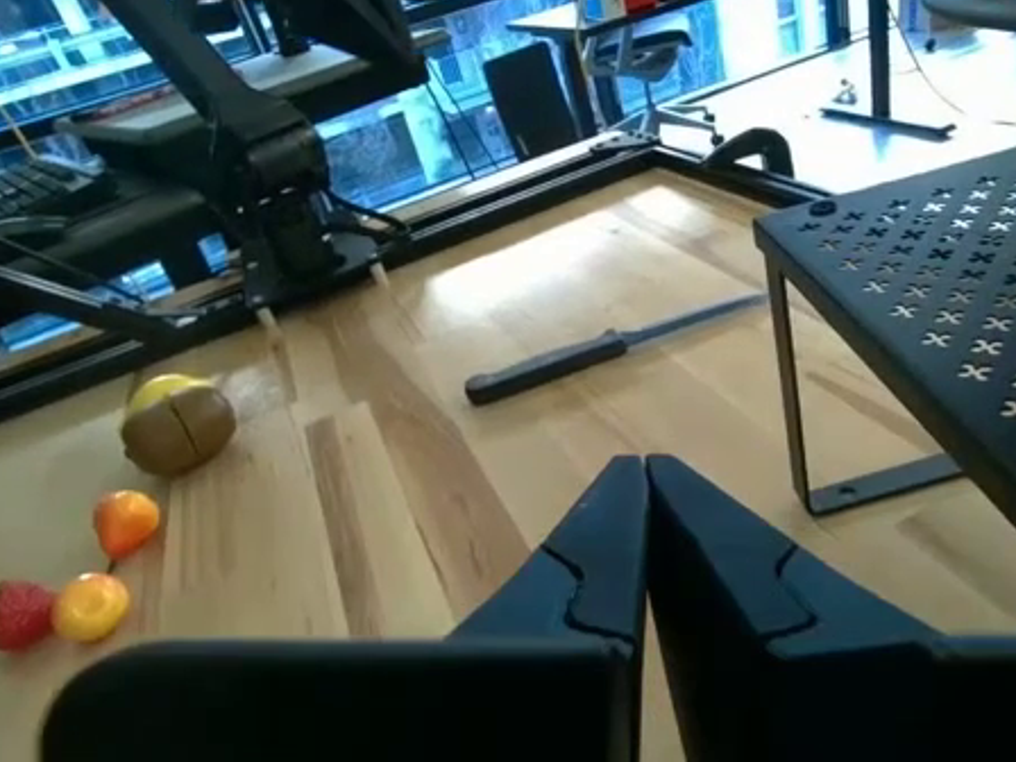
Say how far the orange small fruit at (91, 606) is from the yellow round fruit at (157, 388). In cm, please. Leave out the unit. 17.8
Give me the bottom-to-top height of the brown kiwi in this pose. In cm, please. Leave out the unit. 4.2
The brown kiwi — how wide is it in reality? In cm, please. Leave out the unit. 4.6
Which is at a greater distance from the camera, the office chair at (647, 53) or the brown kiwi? office chair
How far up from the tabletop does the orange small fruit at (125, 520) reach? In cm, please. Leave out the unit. 2.7
